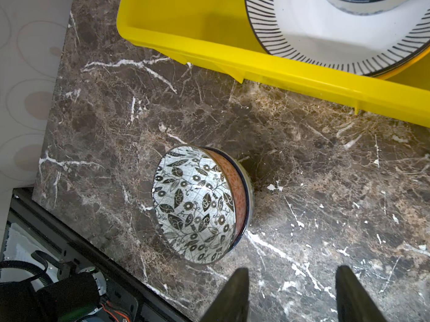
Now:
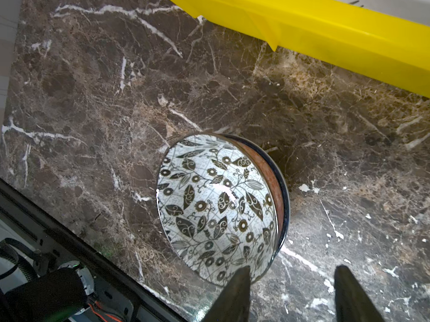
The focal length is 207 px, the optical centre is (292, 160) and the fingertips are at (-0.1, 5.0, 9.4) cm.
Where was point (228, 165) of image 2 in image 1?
[208, 171]
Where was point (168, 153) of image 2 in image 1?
[160, 163]
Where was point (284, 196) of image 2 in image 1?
[245, 189]
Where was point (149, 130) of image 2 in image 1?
[152, 152]
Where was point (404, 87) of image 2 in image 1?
[338, 102]
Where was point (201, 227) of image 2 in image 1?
[189, 223]
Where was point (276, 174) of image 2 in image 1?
[239, 173]
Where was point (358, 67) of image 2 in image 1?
[303, 91]
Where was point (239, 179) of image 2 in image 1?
[218, 182]
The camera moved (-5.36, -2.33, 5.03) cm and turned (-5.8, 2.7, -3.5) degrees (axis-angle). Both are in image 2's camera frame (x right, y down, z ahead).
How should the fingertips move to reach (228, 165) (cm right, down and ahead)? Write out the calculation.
Match in image 1: (208, 171)
Lens distortion: small
Corrected for the turn = (208, 171) rotated by (5.8, -2.7, 3.5) degrees = (196, 144)
Parallax in x = 196 - 228 = -32 px
Pixels from centre = 196 - 292 = -96 px
Depth = (focal length × move right - pixels from centre × move ahead) / parallax = (207 × (-5.36) - (-96) × 5.03) / (-32) = (-1109.52 - (-482.88)) / (-32) = -626.64 / (-32) = 19.6 cm
Right of the camera = (x - centre x) × depth / focal length = (228 - 292) × 19.6 / 207 = -6.1 cm
Down from the camera = (y - centre y) × depth / focal length = (165 - 160) × 19.6 / 207 = 0.5 cm
Offset = (right, down, depth) - fingertips = (-6.1, 0.5, 19.6) - (-0.1, 5.0, 9.4) = (-6.0, -4.5, 10.2) cm
Would closing now pinch that exact spot? no
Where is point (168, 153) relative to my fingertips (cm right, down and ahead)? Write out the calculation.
Match in image 1: (160, 163)
Lens distortion: small
Corrected for the turn = (160, 163) rotated by (5.8, -2.7, 3.5) degrees = (146, 133)
Parallax in x = 146 - 168 = -22 px
Pixels from centre = 146 - 292 = -146 px
Depth = (focal length × move right - pixels from centre × move ahead) / parallax = (207 × (-5.36) - (-146) × 5.03) / (-22) = (-1109.52 - (-734.38)) / (-22) = -375.14 / (-22) = 17.1 cm
Right of the camera = (x - centre x) × depth / focal length = (168 - 292) × 17.1 / 207 = -10.2 cm
Down from the camera = (y - centre y) × depth / focal length = (153 - 160) × 17.1 / 207 = -0.6 cm
Offset = (right, down, depth) - fingertips = (-10.2, -0.6, 17.1) - (-0.1, 5.0, 9.4) = (-10.1, -5.6, 7.7) cm
Would closing now pinch that exact spot? no
